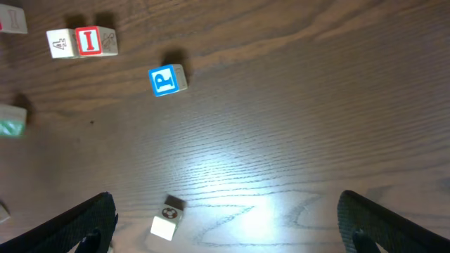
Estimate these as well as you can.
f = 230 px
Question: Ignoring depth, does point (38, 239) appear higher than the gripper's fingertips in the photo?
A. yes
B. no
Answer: B

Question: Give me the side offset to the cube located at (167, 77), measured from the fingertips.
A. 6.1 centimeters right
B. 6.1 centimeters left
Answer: B

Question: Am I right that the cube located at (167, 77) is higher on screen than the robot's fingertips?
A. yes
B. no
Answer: A

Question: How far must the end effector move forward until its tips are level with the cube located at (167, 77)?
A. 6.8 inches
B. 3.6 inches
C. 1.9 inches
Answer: A

